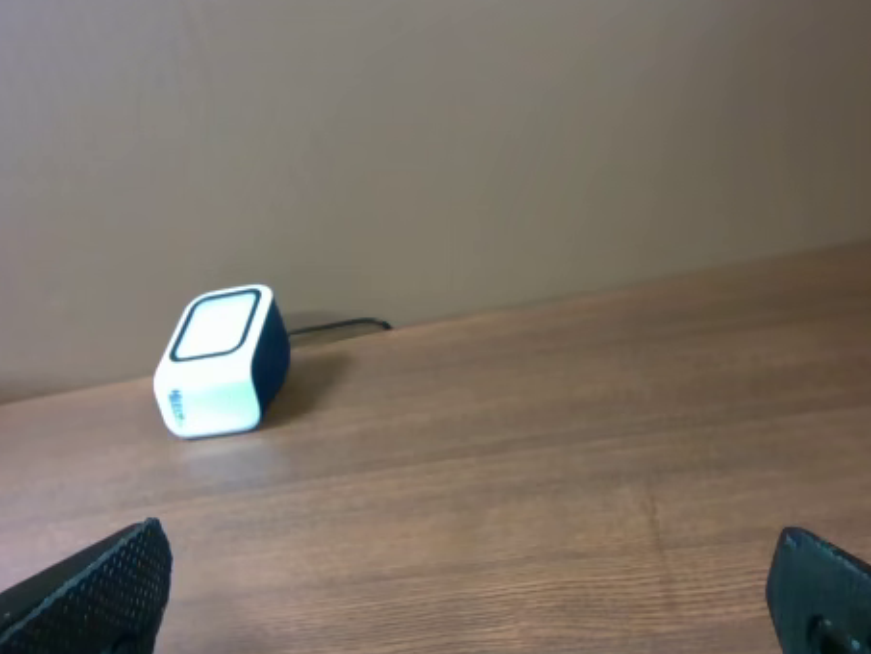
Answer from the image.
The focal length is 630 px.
**Measure the width of the scanner from the image.
[A] 5 cm [B] 11 cm**
[B]

**please estimate depth for the scanner
[A] 389 cm [B] 51 cm [C] 198 cm [D] 101 cm**
[B]

